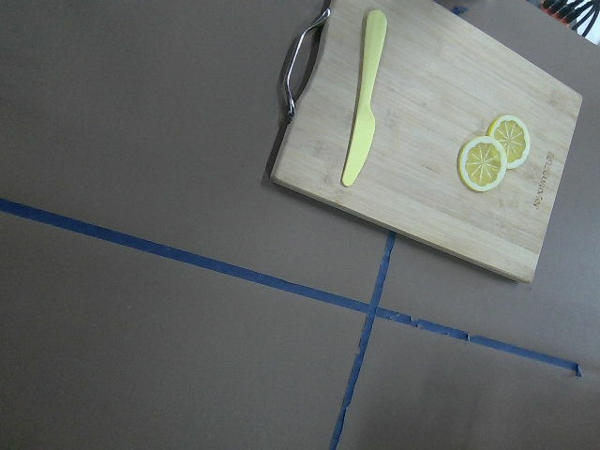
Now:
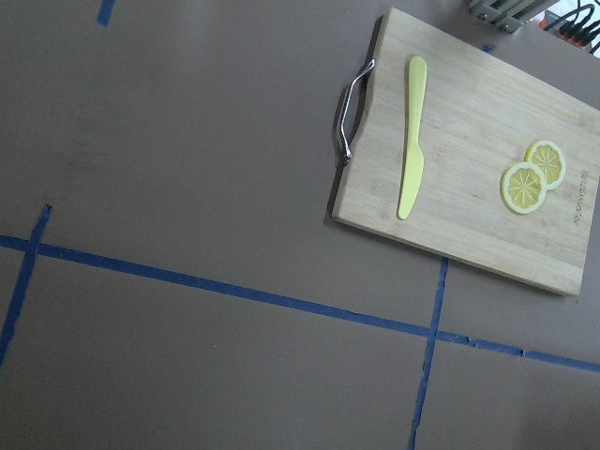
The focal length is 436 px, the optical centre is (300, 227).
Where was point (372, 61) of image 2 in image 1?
[327, 11]
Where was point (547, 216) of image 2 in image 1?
[505, 196]
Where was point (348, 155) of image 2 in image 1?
[291, 111]
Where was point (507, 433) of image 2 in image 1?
[443, 418]
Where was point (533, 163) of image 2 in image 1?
[495, 139]
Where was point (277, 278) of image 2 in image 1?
[205, 239]
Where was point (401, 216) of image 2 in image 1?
[346, 182]
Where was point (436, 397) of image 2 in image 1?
[370, 377]
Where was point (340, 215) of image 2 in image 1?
[278, 176]
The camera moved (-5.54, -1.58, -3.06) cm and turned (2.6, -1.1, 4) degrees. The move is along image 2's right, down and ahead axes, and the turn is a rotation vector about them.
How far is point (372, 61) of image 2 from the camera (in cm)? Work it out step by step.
In image 1: (327, 11)
Lens distortion: small
Corrected for the turn = (327, 11) rotated by (-2.6, 1.1, -4) degrees = (321, 33)
Shift in x = 321 - 372 = -51 px
Pixels from centre = 321 - 300 = 21 px
Depth = (focal length · move right - pixels from centre · move ahead) / shift = (436 · (-5.54) - 21 · (-3.06)) / (-51) = (-2415.44 - (-64.26)) / (-51) = -2351.18 / (-51) = 46.1 cm
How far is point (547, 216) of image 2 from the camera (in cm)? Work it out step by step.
In image 1: (505, 196)
Lens distortion: small
Corrected for the turn = (505, 196) rotated by (-2.6, 1.1, -4) degrees = (513, 201)
Shift in x = 513 - 547 = -34 px
Pixels from centre = 513 - 300 = 213 px
Depth = (focal length · move right - pixels from centre · move ahead) / shift = (436 · (-5.54) - 213 · (-3.06)) / (-34) = (-2415.44 - (-651.78)) / (-34) = -1763.66 / (-34) = 51.9 cm
